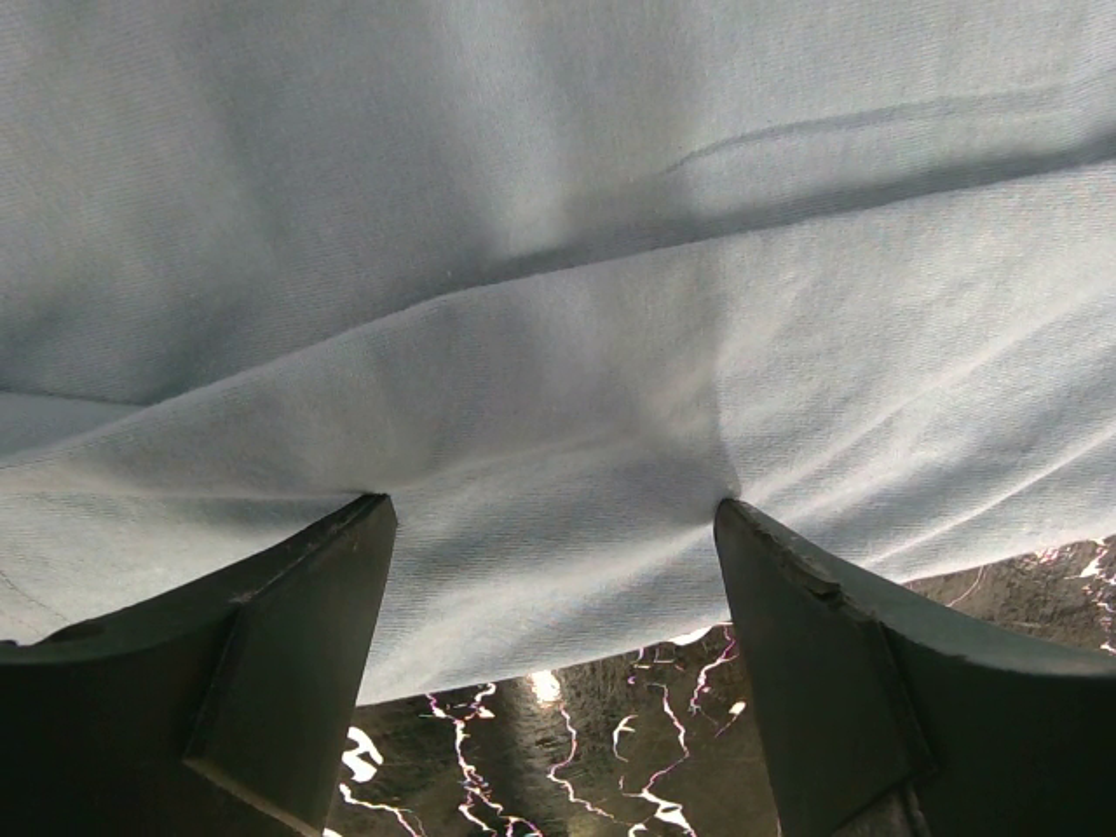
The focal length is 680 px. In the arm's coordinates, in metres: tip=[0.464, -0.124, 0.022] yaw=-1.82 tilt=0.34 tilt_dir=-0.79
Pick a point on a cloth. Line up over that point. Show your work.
Cloth: pixel (558, 262)
Spot straight below the gripper: (551, 511)
Gap right in the picture ≈ 0.001 m
Gap up in the picture ≈ 0.055 m
Picture right, in the arm's axes = (cos(yaw), sin(yaw)) = (cos(-1.82), sin(-1.82)) = (-0.247, -0.969)
Picture up, in the arm's axes = (-sin(yaw), cos(yaw)) = (0.969, -0.247)
Move = gap right × picture right + gap up × picture up = 0.001 × (-0.247, -0.969) + 0.055 × (0.969, -0.247) = (0.053, -0.015) m
New position = tip + move = (0.464, -0.124) + (0.053, -0.015) = (0.517, -0.139) m
Length of the move = √(0.053² + (-0.015)²) = 0.055 m
Lined up before the move (within 0.02 m)? 0.055 ≥ 0.02, so no
